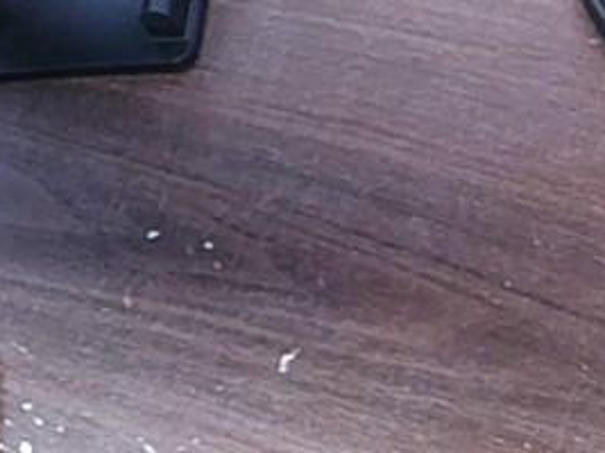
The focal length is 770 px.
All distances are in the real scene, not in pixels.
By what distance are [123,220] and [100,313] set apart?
0.04 m

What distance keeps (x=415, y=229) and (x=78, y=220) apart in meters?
0.12

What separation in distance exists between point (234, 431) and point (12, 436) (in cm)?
8.6

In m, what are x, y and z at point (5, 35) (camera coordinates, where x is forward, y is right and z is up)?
(0.303, -0.123, 0.084)

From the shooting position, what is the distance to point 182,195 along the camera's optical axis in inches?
10.71

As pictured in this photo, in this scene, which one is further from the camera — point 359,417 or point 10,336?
point 10,336

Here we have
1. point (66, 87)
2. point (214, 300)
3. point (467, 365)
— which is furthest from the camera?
point (66, 87)

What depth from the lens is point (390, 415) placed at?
0.776ft

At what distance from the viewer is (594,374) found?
227mm

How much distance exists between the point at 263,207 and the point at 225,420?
2.89 inches

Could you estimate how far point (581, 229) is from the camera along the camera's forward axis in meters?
0.24

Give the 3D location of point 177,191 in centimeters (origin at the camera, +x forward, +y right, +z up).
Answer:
(27.3, -4.4, 1.3)

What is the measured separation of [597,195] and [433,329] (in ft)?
0.23

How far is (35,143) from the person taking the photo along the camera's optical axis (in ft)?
0.96

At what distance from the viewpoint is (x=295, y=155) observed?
267mm

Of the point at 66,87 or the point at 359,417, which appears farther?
the point at 66,87

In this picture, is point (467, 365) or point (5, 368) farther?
point (5, 368)

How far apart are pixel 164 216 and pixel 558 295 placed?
0.451ft

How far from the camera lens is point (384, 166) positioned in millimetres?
260

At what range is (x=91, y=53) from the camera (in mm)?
289

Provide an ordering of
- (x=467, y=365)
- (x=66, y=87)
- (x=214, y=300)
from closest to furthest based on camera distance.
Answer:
(x=467, y=365) → (x=214, y=300) → (x=66, y=87)

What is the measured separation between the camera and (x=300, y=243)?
0.847 ft

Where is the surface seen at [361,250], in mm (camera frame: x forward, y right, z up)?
(253, 19, -8)
